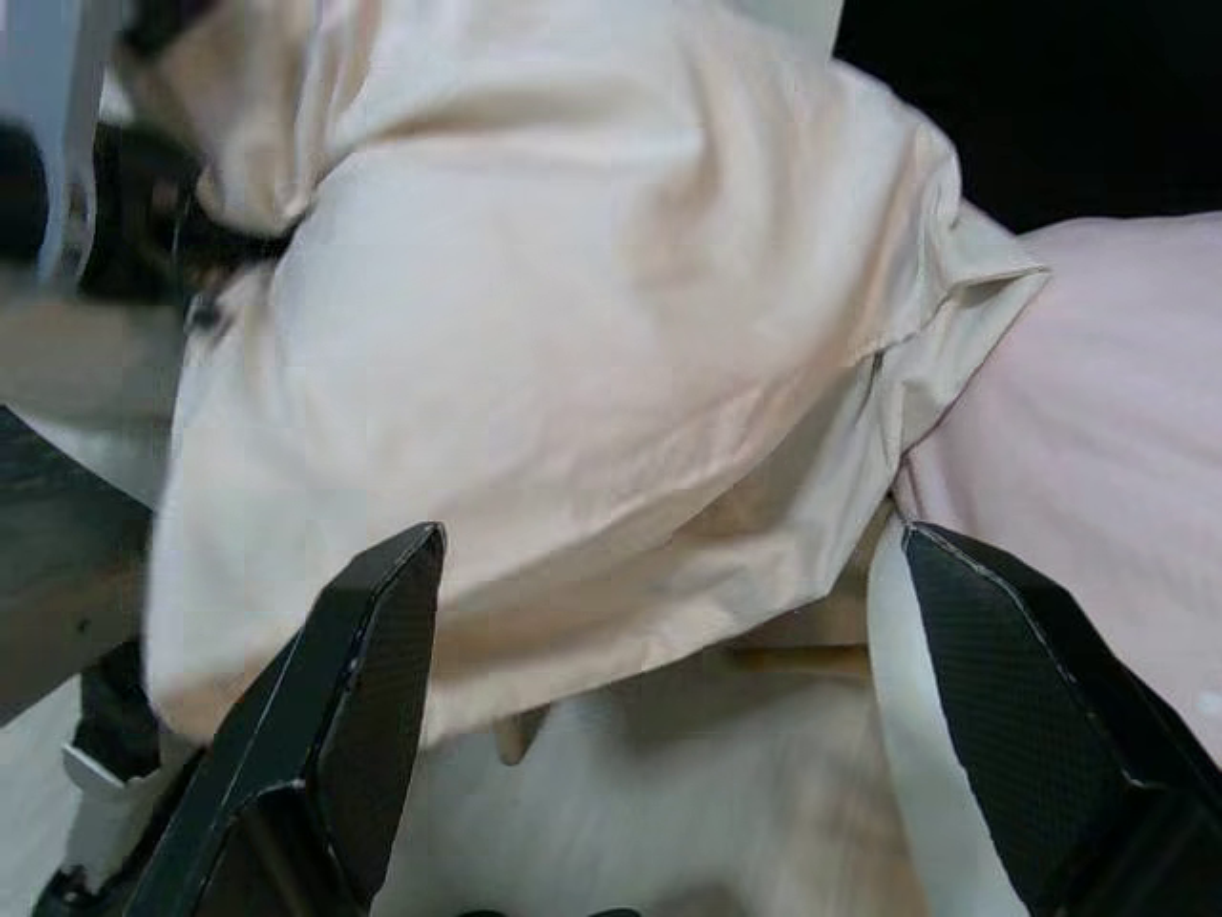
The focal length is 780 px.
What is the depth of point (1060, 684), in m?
0.078
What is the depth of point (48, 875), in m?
0.629
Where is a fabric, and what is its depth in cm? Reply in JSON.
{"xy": [634, 285], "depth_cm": 26.0}
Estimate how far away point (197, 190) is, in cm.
28.4
